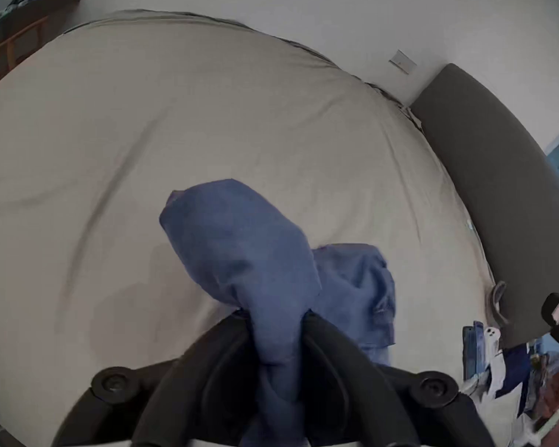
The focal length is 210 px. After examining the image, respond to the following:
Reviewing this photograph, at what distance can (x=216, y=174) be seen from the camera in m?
0.278

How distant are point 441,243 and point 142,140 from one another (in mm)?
700

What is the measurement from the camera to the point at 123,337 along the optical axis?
0.148 m

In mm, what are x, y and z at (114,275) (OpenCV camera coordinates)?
(-171, 56, 170)

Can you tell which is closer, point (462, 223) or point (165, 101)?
point (165, 101)

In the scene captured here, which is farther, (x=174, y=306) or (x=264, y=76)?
(x=264, y=76)

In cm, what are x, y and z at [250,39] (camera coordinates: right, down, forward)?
(-12.3, -76.3, 64.3)

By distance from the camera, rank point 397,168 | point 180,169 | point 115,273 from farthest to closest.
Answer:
point 397,168 > point 180,169 > point 115,273

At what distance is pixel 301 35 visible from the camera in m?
0.802

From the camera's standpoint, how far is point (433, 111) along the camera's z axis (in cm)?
91.1

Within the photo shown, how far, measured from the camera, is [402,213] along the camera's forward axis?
16.75 inches

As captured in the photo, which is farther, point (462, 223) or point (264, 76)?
point (462, 223)

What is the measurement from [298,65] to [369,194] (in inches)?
24.04

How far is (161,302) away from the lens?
181mm

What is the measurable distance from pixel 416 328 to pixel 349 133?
485 mm

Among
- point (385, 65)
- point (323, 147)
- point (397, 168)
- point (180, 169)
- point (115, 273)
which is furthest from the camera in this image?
point (385, 65)

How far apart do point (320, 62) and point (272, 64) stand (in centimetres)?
44.9

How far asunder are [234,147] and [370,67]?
3.872 feet

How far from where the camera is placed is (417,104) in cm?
102.9

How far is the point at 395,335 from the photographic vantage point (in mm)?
273

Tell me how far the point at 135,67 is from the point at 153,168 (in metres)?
0.339

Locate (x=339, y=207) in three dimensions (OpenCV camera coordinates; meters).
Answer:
(0.103, -0.027, 0.348)

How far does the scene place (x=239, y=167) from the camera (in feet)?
0.985
